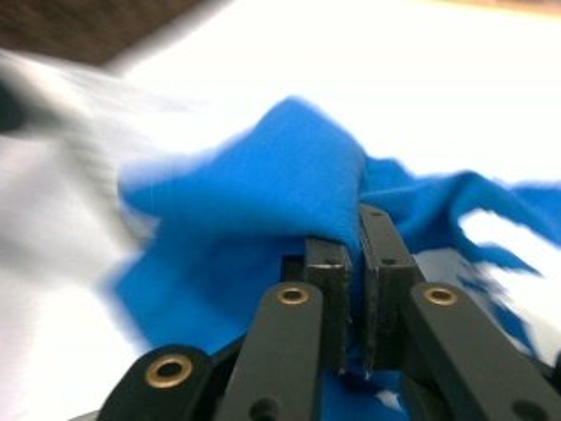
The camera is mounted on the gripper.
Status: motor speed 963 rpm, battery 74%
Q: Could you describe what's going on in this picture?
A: A black two-jawed gripper is pinching a bunched-up piece of blue fabric. The fabric has some white areas on the right, and the surface behind it is bright white. Much of the background is blurry, with a dark brown patch in the top left corner.
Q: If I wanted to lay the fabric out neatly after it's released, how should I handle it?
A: Spread it flat and smooth out the folds.
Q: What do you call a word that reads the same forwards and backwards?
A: A word like that is called a palindrome.
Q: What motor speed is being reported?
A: The reported motor speed is 963 rpm.
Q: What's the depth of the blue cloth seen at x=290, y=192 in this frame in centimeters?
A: Around 9.5 cm
